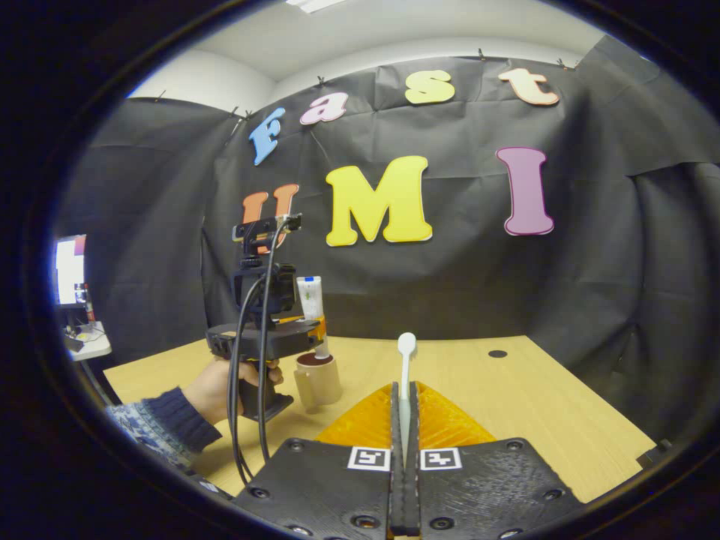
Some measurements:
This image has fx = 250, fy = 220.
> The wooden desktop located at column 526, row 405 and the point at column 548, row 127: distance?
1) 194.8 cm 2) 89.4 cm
2) 89.4 cm
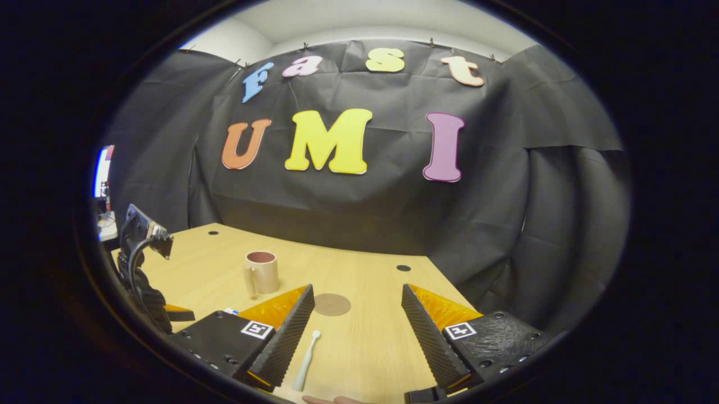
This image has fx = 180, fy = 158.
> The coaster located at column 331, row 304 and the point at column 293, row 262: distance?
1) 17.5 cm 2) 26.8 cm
2) 26.8 cm
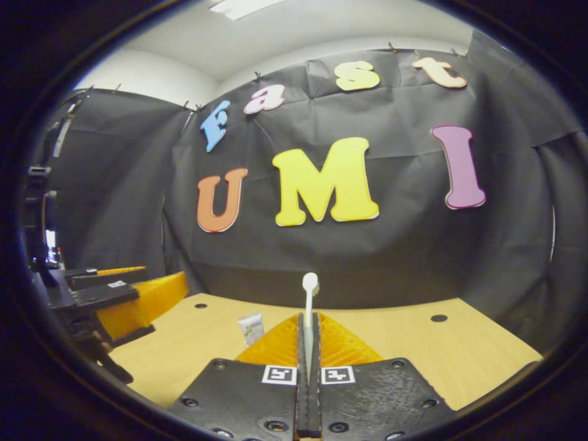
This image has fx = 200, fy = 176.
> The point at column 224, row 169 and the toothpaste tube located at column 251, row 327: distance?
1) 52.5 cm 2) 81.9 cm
2) 81.9 cm
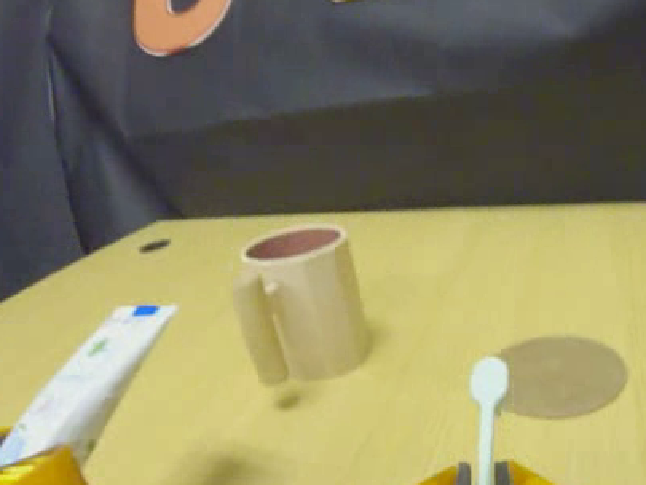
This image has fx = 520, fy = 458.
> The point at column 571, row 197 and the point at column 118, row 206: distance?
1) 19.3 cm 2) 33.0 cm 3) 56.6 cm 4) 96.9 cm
4) 96.9 cm
